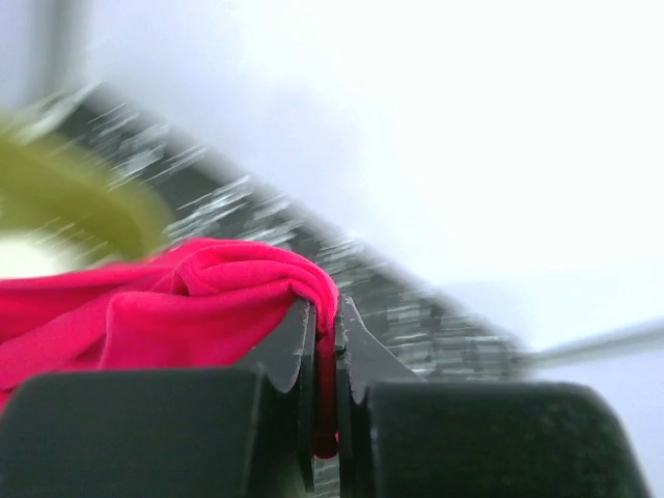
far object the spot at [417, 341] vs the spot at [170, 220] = The spot at [417, 341].
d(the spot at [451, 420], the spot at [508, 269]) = 33.4 inches.
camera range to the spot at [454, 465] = 1.2 inches.
